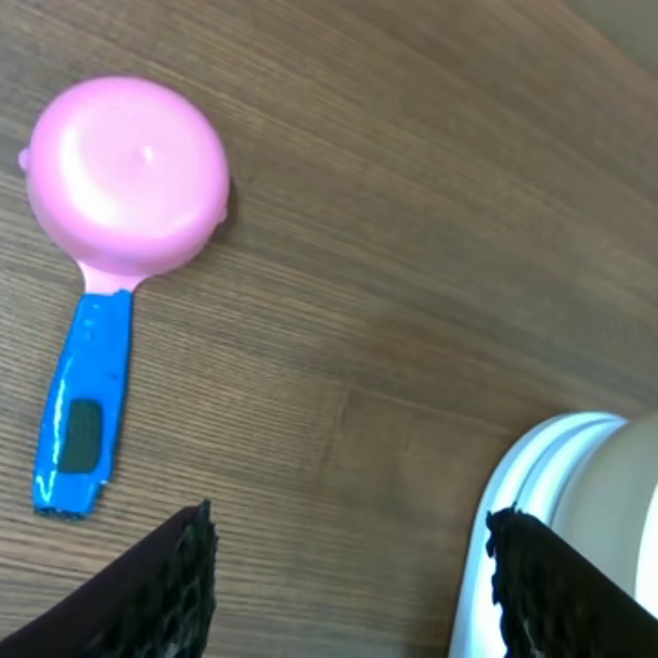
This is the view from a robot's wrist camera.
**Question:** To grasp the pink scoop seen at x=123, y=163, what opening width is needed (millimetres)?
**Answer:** 71 mm

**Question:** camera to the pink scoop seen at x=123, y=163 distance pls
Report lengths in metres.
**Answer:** 0.208 m

